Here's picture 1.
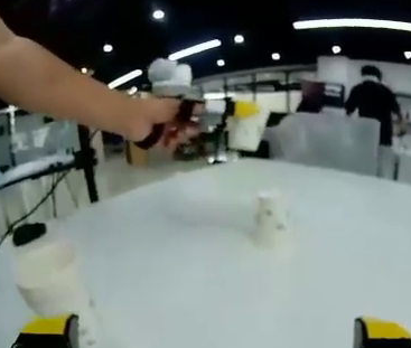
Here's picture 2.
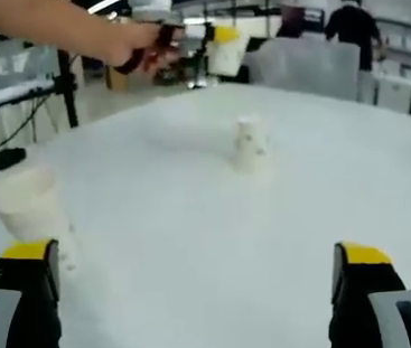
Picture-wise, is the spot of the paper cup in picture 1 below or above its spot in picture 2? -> Below
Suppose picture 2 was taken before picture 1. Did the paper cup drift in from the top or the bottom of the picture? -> The top
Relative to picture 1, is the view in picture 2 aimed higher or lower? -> Lower
